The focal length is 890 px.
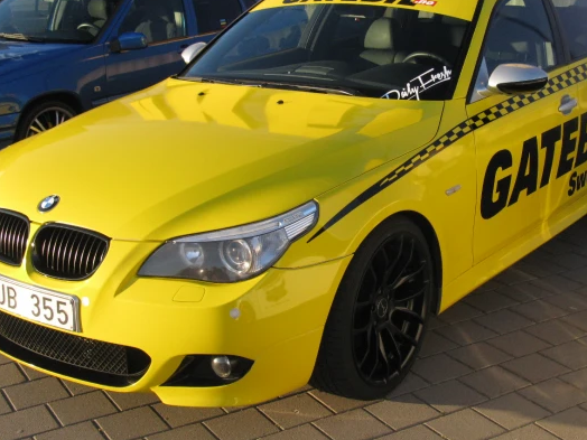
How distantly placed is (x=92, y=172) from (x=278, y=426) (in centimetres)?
126

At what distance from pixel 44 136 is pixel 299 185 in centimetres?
151

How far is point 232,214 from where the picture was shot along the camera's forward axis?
127 inches

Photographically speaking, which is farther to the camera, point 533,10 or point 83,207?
point 533,10

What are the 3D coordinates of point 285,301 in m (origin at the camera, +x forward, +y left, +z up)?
(3.17, 0.03, -0.29)

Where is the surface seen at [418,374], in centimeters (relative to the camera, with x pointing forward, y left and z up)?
(399, -56, -69)

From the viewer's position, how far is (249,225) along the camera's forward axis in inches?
126

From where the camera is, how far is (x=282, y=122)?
394cm

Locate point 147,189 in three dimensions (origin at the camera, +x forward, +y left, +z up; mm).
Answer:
(3410, 555, 116)

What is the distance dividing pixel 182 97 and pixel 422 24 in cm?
128

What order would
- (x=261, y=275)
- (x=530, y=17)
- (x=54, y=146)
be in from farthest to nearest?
(x=530, y=17)
(x=54, y=146)
(x=261, y=275)

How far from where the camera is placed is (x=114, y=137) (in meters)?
3.99

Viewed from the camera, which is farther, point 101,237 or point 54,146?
point 54,146

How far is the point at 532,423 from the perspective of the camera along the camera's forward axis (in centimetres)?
357

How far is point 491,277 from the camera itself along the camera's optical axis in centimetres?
433

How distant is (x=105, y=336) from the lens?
3.20 metres

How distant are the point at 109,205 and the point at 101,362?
58 cm

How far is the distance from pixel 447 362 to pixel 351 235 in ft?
3.58

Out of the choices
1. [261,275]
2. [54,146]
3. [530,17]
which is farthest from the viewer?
[530,17]

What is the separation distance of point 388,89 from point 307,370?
151cm

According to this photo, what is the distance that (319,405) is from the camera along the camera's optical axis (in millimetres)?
3732

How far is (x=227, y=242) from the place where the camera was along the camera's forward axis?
3.18 metres
